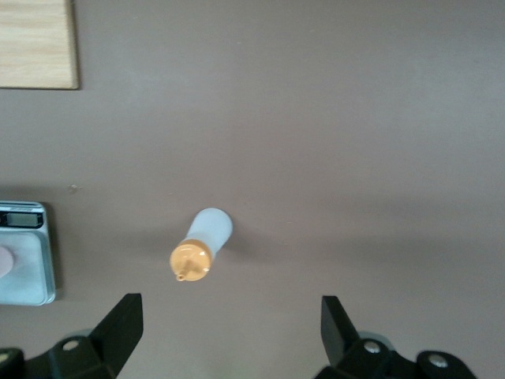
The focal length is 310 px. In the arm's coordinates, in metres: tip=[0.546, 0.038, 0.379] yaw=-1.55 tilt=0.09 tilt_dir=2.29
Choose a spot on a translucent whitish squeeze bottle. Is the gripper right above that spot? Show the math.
Translucent whitish squeeze bottle: at (201, 245)
Where the gripper would land: (261, 186)
Error right in the picture ≈ -0.073 m
Error up in the picture ≈ -0.054 m
Picture right, in the arm's axes = (cos(yaw), sin(yaw)) = (cos(-1.55), sin(-1.55)) = (0.021, -1.000)
Picture up, in the arm's axes = (-sin(yaw), cos(yaw)) = (1.000, 0.021)
Move = error right × picture right + error up × picture up = -0.073 × (0.021, -1.000) + (-0.054) × (1.000, 0.021) = (-0.056, 0.072) m
Target = tip + move = (0.546, 0.038) + (-0.056, 0.072) = (0.490, 0.110) m
Length of the move = √((-0.056)² + 0.072²) = 0.091 m
Lined up (within 0.02 m)? 0.091 ≥ 0.02, so no
